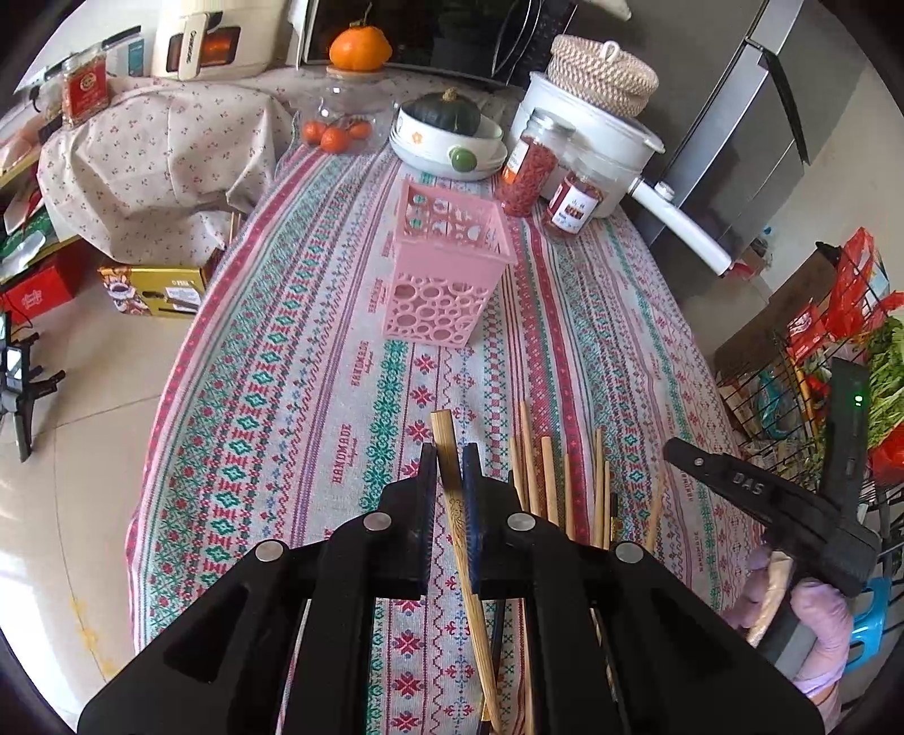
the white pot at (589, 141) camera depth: 0.383 meters.
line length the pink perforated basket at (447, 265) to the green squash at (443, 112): 0.326 meters.
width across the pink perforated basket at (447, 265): 0.073 meters.
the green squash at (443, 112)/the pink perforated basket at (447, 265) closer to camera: The pink perforated basket.
